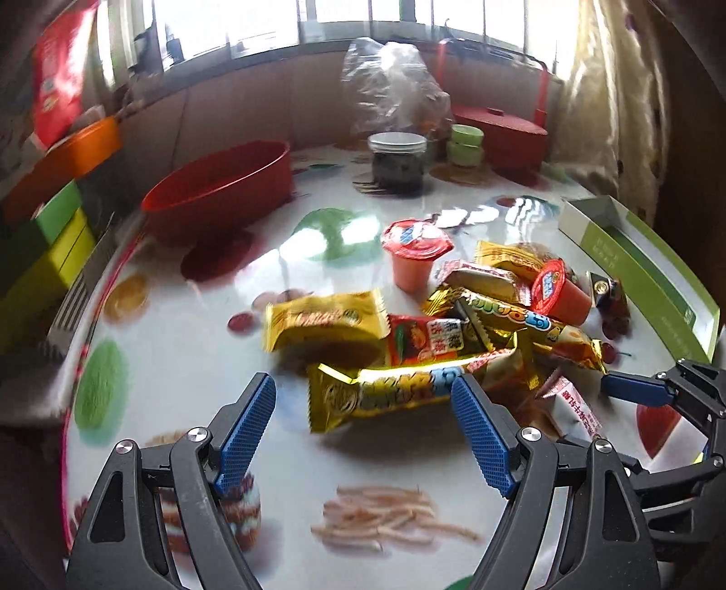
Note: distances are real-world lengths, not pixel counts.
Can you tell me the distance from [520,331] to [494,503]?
0.333ft

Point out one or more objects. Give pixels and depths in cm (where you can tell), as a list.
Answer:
- red packet (426, 341): 16.1 cm
- red box (504, 132): 34.3 cm
- lidded jar (398, 164): 30.0 cm
- red oval basin (223, 186)
- plastic bag (389, 86): 31.0 cm
- long gold snack bar (394, 390): 13.2 cm

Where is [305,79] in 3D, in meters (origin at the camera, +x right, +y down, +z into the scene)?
(-0.106, -0.432, 0.398)

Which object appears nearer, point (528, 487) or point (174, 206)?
point (528, 487)

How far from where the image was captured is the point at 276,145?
0.350 m

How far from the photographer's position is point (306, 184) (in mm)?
351

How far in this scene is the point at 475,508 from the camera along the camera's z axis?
107 mm

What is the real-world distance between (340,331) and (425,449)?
0.280 feet

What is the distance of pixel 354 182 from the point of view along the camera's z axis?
0.342 m

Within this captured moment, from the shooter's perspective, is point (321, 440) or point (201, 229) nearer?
point (321, 440)

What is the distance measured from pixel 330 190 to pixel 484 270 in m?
0.223

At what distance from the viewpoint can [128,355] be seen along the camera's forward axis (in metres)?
0.176

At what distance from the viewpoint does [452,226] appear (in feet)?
0.861

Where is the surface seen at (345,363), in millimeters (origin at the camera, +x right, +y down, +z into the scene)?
(-9, 36, 170)

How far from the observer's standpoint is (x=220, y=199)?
24.7 centimetres

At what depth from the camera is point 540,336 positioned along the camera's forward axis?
5.78 inches

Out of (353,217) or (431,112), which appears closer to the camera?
(353,217)

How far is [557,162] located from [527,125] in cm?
29.3
